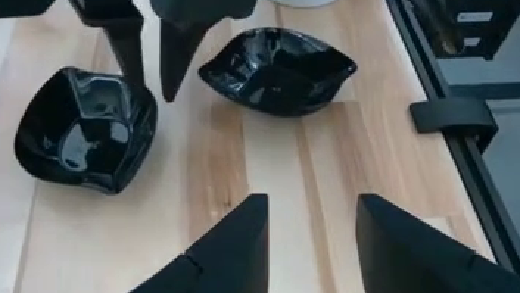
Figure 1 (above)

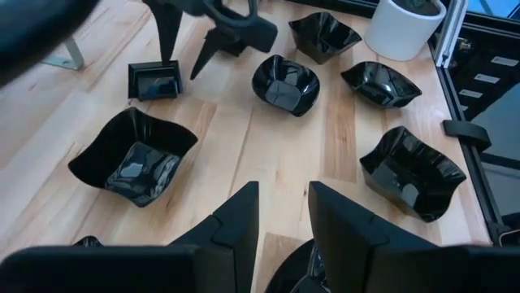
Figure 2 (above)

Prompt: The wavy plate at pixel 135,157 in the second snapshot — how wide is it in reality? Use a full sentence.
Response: The wavy plate at pixel 135,157 in the second snapshot has a width of 82mm.

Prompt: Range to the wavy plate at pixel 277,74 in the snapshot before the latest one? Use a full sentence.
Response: Measured from the camera, the wavy plate at pixel 277,74 in the snapshot before the latest one is 341mm away.

